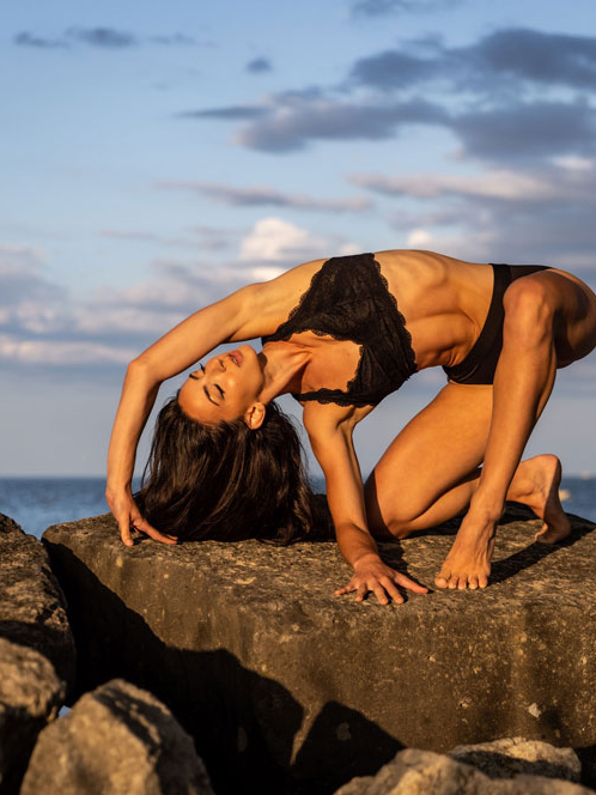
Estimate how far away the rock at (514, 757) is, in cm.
296.3
